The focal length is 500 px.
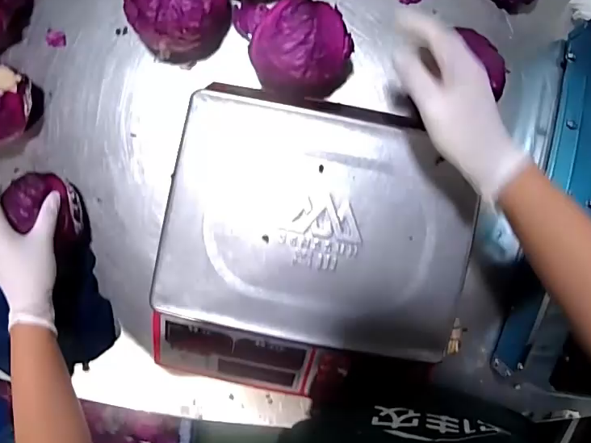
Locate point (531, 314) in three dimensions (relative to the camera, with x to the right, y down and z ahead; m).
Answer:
(0.285, 0.117, 0.548)

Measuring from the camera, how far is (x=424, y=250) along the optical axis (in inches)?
18.30

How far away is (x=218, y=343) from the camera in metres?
0.51

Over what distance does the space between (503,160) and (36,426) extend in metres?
0.44

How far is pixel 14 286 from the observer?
439 mm

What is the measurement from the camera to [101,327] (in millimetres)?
561

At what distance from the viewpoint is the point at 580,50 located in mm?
537

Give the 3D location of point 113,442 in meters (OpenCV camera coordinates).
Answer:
(-0.392, 0.499, 0.972)

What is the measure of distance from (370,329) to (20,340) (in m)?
0.34

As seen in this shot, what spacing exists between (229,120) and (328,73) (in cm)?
12.1

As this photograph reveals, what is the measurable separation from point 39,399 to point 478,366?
49.1 centimetres

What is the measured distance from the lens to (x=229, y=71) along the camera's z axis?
1.866ft

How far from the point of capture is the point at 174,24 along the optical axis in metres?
0.47

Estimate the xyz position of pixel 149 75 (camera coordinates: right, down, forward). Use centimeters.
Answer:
(-17.5, -17.3, 55.7)

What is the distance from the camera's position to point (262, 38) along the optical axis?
477mm

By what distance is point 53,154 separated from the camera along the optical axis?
1.844ft
